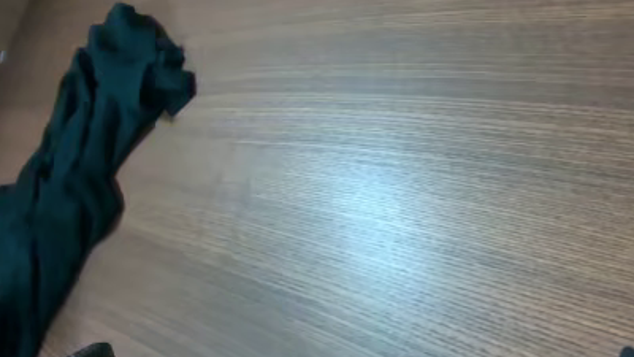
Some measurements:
Work out how far the spot at pixel (x=160, y=3) is from the camera's viewpoint.
Around 0.616 metres.
How far does the camera sit from the spot at pixel (x=474, y=151)?
Around 0.306 metres.
Looking at this photo, would you say the spot at pixel (x=557, y=289) is nearer to the camera than the spot at pixel (x=95, y=110)? Yes or no?
Yes.
how far the spot at pixel (x=381, y=200) from the spot at pixel (x=538, y=214)
Around 0.104 metres.
